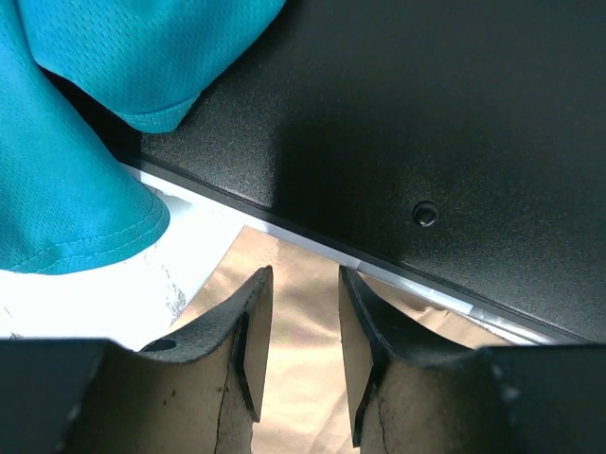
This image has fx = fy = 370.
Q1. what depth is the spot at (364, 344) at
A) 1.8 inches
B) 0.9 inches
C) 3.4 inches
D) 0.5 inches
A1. C

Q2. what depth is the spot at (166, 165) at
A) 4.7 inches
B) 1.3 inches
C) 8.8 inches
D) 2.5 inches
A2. A

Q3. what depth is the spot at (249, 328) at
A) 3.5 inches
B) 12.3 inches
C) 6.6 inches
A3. A

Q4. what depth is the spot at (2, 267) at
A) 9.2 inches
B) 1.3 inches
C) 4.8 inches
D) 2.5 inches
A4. C

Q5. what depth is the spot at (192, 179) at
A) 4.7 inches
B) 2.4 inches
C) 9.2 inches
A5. A

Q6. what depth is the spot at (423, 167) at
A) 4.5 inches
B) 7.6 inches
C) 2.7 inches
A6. A

